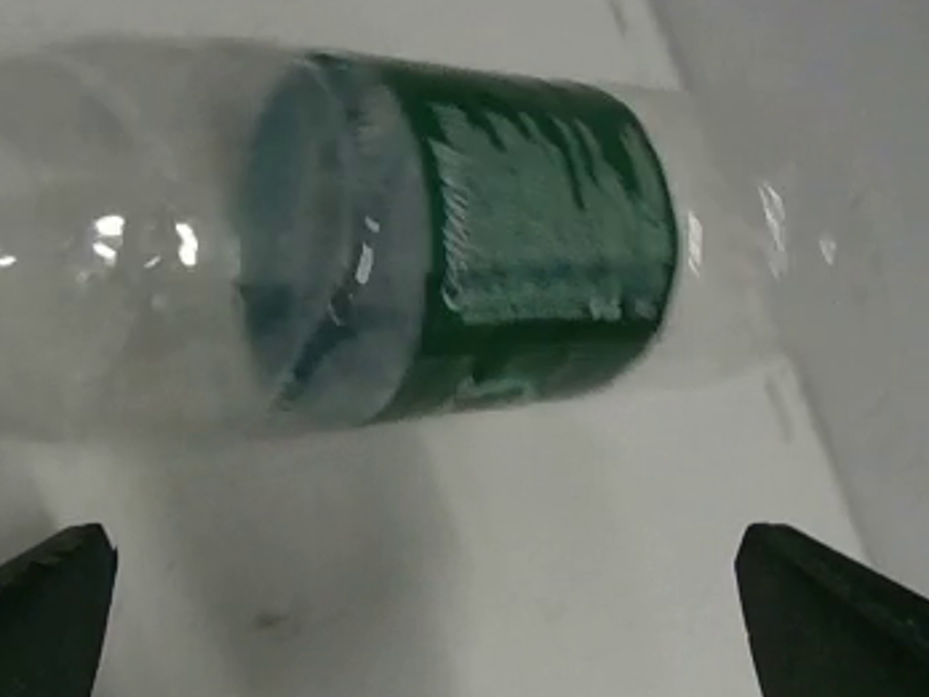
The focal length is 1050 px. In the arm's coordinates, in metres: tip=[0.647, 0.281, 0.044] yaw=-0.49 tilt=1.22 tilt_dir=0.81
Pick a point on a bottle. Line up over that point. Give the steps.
Bottle: pixel (110, 236)
Where the gripper would land: (250, 595)
Gap right in the picture ≈ -0.033 m
Gap up in the picture ≈ 0.060 m
Picture right, in the arm's axes = (cos(yaw), sin(yaw)) = (cos(-0.49), sin(-0.49)) = (0.882, -0.471)
Picture up, in the arm's axes = (-sin(yaw), cos(yaw)) = (0.471, 0.882)
Move = gap right × picture right + gap up × picture up = -0.033 × (0.882, -0.471) + 0.060 × (0.471, 0.882) = (-0.001, 0.068) m
Target = tip + move = (0.647, 0.281) + (-0.001, 0.068) = (0.646, 0.349) m
Distance to move = √((-0.001)² + 0.068²) = 0.068 m
Already lined up (within 0.02 m)? 0.068 ≥ 0.02, so no
